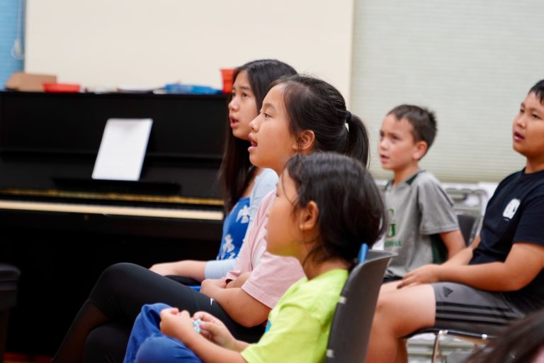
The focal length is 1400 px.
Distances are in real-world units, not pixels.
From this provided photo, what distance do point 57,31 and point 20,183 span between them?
5.04 ft

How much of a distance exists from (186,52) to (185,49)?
21 mm

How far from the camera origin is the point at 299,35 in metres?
8.04

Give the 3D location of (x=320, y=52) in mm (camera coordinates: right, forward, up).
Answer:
(277, 8000, 734)

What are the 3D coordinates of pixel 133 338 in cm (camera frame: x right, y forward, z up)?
(-29, 289, -32)

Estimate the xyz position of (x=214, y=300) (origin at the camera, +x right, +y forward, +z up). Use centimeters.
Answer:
(-14, 336, -29)

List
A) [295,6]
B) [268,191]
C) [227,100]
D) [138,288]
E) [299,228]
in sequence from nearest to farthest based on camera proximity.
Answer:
[299,228], [138,288], [268,191], [227,100], [295,6]

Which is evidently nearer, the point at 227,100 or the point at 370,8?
the point at 227,100

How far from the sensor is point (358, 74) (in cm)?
830

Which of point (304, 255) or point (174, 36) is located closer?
point (304, 255)

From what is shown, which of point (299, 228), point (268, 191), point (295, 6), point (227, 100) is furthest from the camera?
point (295, 6)

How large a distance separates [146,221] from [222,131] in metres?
0.91

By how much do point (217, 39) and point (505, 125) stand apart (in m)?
1.76

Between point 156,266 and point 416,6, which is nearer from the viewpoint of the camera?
point 156,266

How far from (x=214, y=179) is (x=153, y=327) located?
380 cm

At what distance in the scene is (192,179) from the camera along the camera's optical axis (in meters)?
6.75

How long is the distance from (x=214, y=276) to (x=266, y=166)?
0.66 meters

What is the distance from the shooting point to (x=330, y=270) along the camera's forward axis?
2.63 meters

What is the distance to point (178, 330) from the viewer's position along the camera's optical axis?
2.64 metres

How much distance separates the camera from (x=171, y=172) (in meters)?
6.89

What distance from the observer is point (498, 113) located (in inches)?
324

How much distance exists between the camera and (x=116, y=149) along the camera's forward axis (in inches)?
274

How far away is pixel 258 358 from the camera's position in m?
2.45
